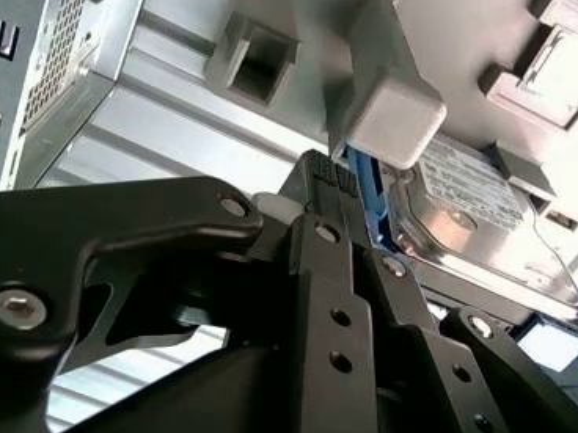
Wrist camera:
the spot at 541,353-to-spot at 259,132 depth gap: 5 in
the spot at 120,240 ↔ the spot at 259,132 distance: 12 in
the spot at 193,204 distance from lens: 4 in
